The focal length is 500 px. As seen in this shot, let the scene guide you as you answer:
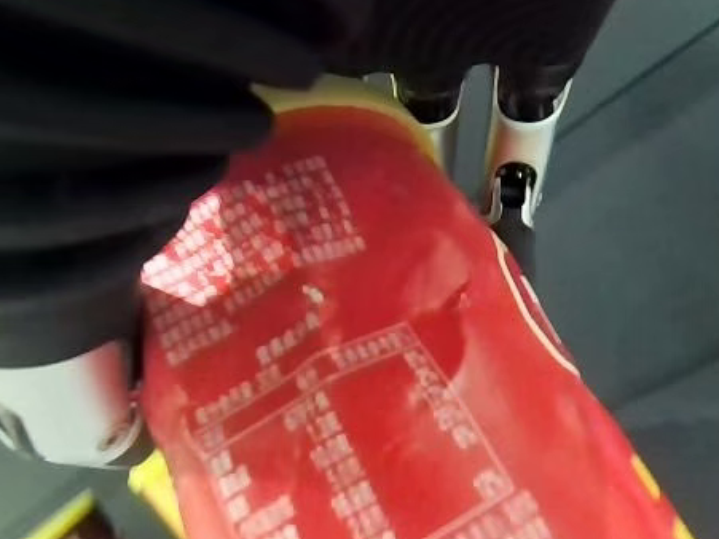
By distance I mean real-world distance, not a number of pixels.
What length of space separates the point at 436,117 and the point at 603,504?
10.0 cm

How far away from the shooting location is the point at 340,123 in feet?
0.34

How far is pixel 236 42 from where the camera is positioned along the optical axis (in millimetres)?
53

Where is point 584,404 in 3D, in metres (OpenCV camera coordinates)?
(0.035, 0.021, 0.077)

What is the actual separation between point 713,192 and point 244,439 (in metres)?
0.42

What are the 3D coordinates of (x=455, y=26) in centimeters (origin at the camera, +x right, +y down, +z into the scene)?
(1.4, -3.6, 7.4)

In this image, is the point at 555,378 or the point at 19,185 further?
the point at 555,378

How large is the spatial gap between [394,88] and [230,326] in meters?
0.08

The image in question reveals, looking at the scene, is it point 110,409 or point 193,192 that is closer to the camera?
point 193,192

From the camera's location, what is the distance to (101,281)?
0.07 meters

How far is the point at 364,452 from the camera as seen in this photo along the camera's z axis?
0.240ft

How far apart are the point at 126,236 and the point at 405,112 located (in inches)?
2.82

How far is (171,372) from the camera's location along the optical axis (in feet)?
0.27

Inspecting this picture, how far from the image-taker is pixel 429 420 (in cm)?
7.5

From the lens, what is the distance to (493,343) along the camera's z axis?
0.264 feet

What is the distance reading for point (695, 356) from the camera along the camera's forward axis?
396 millimetres

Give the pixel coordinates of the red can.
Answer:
(424, 480)

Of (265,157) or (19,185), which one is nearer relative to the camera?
(19,185)
